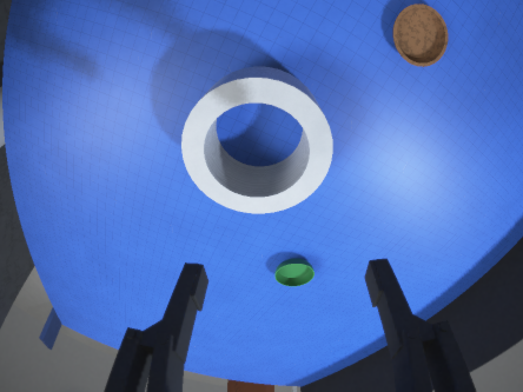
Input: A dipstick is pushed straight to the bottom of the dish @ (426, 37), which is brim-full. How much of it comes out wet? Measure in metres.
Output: 0.008
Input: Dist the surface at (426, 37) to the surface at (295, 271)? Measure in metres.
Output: 0.303
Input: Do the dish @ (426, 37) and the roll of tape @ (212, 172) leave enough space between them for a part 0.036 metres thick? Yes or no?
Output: Yes.
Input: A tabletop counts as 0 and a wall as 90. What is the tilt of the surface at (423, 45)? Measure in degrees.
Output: 0
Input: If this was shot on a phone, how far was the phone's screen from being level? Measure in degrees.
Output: 37
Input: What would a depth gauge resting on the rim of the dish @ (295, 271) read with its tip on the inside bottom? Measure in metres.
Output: 0.011
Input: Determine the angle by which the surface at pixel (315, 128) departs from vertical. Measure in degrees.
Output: 90
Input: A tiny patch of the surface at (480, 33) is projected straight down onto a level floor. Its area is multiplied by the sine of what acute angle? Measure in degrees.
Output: 90
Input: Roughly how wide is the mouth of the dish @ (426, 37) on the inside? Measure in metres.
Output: 0.048
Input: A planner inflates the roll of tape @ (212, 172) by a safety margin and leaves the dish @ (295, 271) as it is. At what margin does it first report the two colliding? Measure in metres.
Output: 0.112
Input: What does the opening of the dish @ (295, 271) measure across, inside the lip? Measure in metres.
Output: 0.048
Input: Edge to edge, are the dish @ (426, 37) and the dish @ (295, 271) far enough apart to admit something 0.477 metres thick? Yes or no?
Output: No.
